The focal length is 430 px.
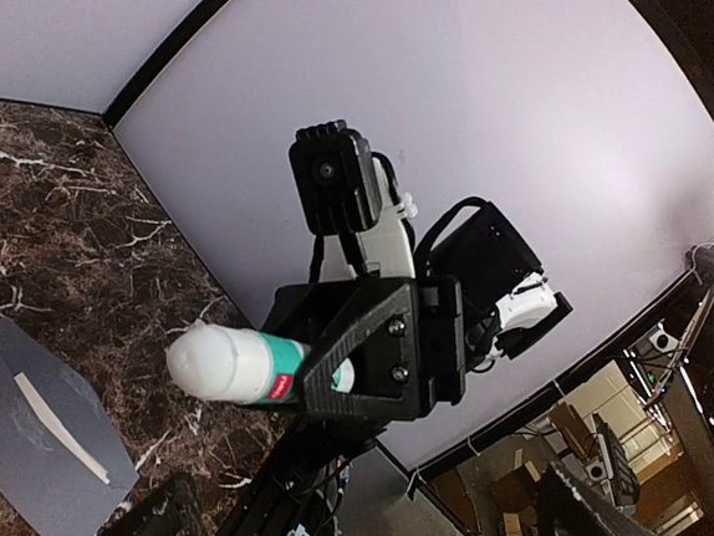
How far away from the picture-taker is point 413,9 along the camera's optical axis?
0.675 metres

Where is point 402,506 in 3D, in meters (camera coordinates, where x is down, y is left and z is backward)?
(0.450, -0.085, -0.717)

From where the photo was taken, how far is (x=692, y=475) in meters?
3.834

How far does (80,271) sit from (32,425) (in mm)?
237

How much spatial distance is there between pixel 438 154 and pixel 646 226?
0.407m

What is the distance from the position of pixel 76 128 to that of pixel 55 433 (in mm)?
576

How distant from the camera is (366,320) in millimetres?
165

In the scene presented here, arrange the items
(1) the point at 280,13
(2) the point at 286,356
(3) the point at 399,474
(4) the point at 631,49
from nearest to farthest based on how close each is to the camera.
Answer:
(2) the point at 286,356 < (4) the point at 631,49 < (1) the point at 280,13 < (3) the point at 399,474

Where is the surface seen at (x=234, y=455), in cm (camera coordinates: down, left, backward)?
(24.1, 15.8, -49.8)

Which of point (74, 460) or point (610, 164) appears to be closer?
point (74, 460)

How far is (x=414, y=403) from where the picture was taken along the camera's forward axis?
187 millimetres

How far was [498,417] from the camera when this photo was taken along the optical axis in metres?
0.764

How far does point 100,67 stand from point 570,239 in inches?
36.97

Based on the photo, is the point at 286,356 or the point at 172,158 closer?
the point at 286,356

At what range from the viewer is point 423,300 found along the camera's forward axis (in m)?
0.204

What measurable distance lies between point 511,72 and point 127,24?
0.707 m

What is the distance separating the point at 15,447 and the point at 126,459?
12.1 centimetres

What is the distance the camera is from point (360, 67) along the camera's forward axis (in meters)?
0.712

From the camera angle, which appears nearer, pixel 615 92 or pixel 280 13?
pixel 615 92

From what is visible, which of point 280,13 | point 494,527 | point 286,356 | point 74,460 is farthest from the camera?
point 494,527

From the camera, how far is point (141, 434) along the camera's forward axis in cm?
40.5

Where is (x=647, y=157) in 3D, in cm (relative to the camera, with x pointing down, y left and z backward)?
(-20.1, -52.4, -63.1)

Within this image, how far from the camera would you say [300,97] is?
0.742 meters
